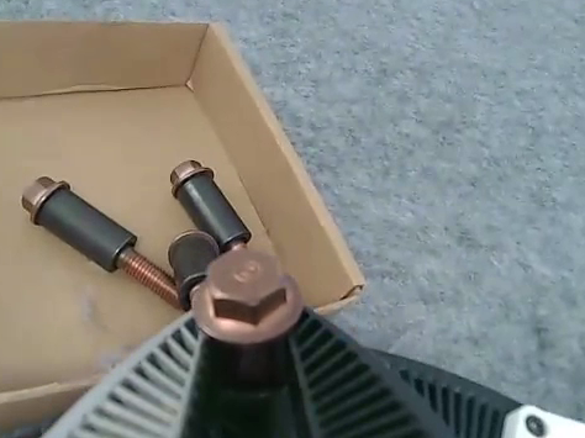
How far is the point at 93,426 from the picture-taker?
85mm

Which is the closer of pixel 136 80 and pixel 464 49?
pixel 136 80

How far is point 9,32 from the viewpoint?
0.228 m

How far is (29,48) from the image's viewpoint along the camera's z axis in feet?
0.777

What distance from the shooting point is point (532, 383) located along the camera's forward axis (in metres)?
0.253

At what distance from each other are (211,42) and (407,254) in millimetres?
138

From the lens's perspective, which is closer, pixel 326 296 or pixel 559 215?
pixel 326 296

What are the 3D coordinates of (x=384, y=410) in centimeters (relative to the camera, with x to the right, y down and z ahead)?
(1.5, 3.1, 8.8)

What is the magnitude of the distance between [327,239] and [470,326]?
0.305 ft

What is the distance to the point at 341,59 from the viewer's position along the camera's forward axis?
1.159ft

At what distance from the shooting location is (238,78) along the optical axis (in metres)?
0.253

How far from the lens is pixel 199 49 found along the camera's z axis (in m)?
0.276

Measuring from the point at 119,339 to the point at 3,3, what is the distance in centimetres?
19.3

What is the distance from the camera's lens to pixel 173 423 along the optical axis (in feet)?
0.281

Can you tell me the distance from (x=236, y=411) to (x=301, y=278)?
0.384 feet

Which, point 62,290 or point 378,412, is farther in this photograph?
point 62,290

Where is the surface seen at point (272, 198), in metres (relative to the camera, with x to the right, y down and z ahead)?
(-0.009, -0.009, 0.247)

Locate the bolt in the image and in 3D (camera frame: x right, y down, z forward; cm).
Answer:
(251,295), at (-0.8, 1.5, 10.5)
